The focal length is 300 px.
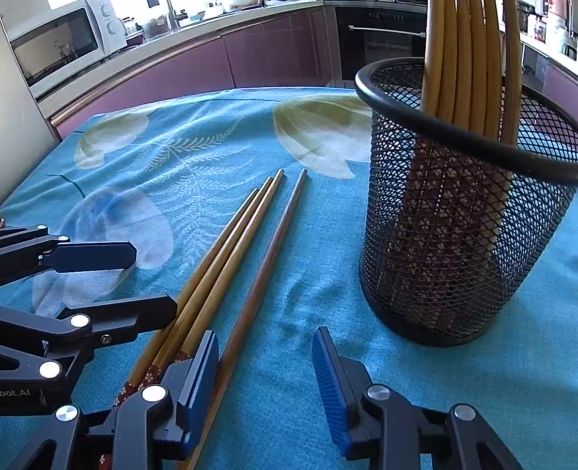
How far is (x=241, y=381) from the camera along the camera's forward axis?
11.7 cm

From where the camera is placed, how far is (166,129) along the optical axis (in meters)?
0.303

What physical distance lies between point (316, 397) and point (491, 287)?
81mm

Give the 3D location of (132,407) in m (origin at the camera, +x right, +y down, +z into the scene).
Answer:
(-0.042, 0.046, 0.062)

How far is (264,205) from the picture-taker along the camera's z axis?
19.0 cm

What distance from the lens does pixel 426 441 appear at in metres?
0.060

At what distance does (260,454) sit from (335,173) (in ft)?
0.594

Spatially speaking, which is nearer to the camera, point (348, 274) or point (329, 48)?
point (348, 274)

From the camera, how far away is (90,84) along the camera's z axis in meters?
0.530

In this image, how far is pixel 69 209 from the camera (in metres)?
0.237

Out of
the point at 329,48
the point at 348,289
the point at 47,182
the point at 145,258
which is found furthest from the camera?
the point at 329,48

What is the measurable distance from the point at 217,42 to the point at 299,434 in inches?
46.33

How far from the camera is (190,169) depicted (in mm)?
239

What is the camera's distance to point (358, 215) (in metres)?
0.179

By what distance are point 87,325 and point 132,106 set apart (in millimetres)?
776

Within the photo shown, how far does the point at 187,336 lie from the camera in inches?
5.22

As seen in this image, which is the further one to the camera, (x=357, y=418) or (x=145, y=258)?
(x=145, y=258)

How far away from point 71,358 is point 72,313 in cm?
2.2

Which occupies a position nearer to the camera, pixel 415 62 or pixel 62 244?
pixel 415 62

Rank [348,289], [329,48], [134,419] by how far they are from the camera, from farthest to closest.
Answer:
1. [329,48]
2. [348,289]
3. [134,419]

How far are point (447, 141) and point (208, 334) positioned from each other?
4.10 inches

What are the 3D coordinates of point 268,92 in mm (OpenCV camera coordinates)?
(-20, -160, 305)

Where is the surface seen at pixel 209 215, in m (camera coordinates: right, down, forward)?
(-0.054, -0.013, 0.196)
